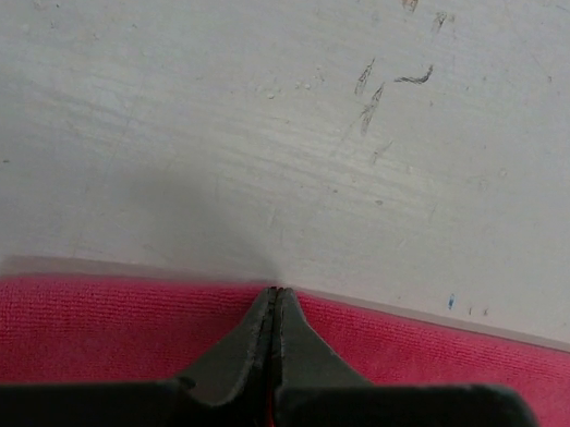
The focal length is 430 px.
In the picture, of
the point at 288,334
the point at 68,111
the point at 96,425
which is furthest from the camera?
the point at 68,111

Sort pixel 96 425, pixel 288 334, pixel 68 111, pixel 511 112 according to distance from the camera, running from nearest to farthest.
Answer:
pixel 96 425, pixel 288 334, pixel 68 111, pixel 511 112

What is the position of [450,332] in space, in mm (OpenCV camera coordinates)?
(67, 48, 168)

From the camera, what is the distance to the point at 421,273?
0.165m

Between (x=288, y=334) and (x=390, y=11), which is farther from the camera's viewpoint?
(x=390, y=11)

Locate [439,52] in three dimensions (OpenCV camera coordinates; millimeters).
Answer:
(58, -60, 156)

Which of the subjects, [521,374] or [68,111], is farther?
[521,374]

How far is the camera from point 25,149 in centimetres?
13.0

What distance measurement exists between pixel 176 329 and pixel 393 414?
119mm

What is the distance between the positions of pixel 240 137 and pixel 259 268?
0.150 feet

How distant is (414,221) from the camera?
16.2cm

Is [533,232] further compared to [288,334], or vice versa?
[533,232]

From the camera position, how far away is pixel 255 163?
0.146 m

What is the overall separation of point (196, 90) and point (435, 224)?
0.101 meters

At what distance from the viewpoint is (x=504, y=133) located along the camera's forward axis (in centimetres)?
16.6

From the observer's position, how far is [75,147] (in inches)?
5.24

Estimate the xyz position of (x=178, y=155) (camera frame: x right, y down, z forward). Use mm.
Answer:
(-35, -19, 140)

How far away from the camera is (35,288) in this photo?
12.9 centimetres

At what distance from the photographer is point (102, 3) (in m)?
0.130

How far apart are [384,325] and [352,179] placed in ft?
0.186

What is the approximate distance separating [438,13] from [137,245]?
0.135 m

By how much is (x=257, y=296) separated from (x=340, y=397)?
0.335 feet

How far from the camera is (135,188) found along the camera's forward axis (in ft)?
0.453
